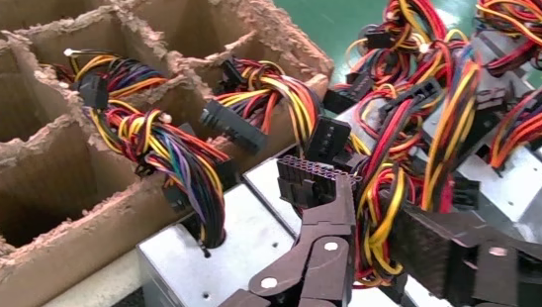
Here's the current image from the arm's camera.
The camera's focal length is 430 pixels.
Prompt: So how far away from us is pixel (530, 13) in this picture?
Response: 39.5 centimetres

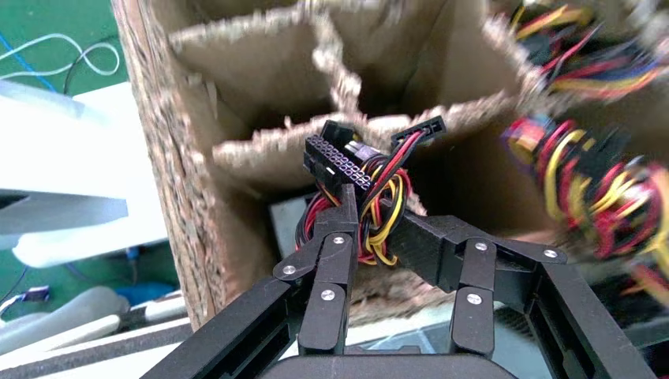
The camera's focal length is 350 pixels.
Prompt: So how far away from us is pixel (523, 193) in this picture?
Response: 20.8 centimetres

